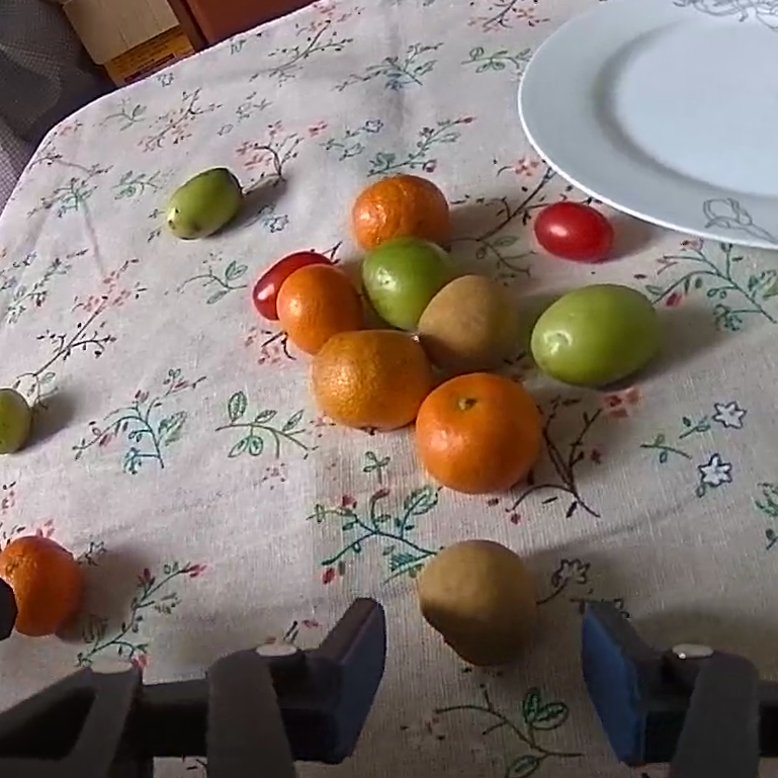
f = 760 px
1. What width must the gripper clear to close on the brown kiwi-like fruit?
0.030 m.
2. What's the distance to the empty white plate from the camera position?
0.260 m.
